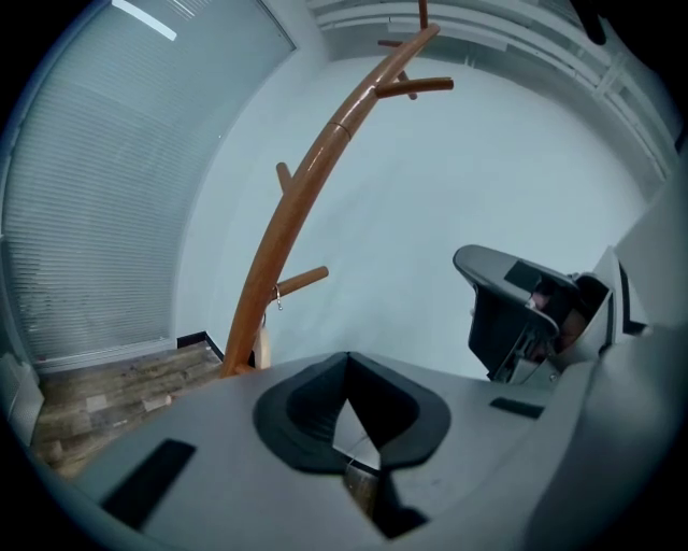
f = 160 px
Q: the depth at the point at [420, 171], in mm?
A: Depth: 517 mm.
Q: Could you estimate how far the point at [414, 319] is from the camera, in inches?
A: I'd say 20.9 in.
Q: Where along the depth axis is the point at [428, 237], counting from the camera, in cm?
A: The point at [428, 237] sits about 51.8 cm away.
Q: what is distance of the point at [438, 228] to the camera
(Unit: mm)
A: 508 mm or so.
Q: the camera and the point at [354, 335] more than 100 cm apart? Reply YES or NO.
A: NO
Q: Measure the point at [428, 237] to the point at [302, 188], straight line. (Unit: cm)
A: Around 52.3 cm, point to point.
